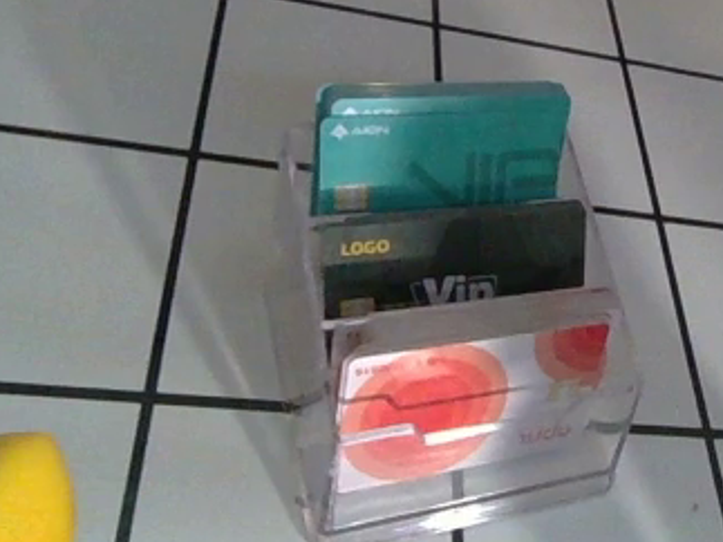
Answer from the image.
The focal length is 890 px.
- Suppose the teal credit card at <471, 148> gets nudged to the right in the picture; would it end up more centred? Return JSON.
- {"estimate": "no"}
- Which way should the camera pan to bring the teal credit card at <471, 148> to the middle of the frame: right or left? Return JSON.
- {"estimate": "right"}
